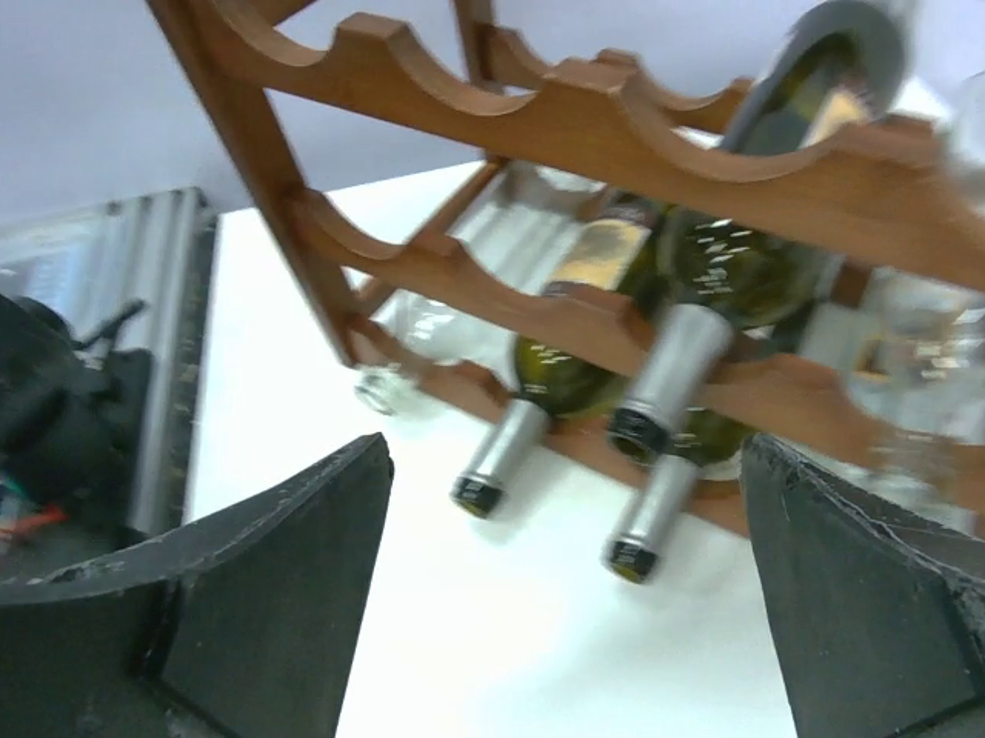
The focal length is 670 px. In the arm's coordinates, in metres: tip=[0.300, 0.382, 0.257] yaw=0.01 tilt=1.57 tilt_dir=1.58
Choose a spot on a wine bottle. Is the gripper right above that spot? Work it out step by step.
Wine bottle: pixel (707, 445)
Where the gripper would land: (582, 707)
Gap right in the image ≈ 0.072 m
Gap up in the image ≈ 0.122 m
Image right, in the arm's axes = (cos(yaw), sin(yaw)) = (cos(0.01), sin(0.01)) = (1.000, 0.010)
Image up, in the arm's axes = (-sin(yaw), cos(yaw)) = (-0.010, 1.000)
Move = gap right × image right + gap up × image up = 0.072 × (1.000, 0.010) + 0.122 × (-0.010, 1.000) = (0.071, 0.123) m
Target = tip + move = (0.300, 0.382) + (0.071, 0.123) = (0.371, 0.505) m
Distance to move = √(0.071² + 0.123²) = 0.142 m
Lined up (within 0.02 m)? 0.142 ≥ 0.02, so no
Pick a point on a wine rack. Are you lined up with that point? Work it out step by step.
Wine rack: pixel (858, 196)
Where the gripper would land: (582, 707)
Gap right in the image ≈ 0.087 m
Gap up in the image ≈ 0.083 m
Image right, in the arm's axes = (cos(yaw), sin(yaw)) = (cos(0.01), sin(0.01)) = (1.000, 0.010)
Image up, in the arm's axes = (-sin(yaw), cos(yaw)) = (-0.010, 1.000)
Move = gap right × image right + gap up × image up = 0.087 × (1.000, 0.010) + 0.083 × (-0.010, 1.000) = (0.086, 0.084) m
Target = tip + move = (0.300, 0.382) + (0.086, 0.084) = (0.386, 0.466) m
Distance to move = √(0.086² + 0.084²) = 0.120 m
Lined up (within 0.02 m)? 0.120 ≥ 0.02, so no
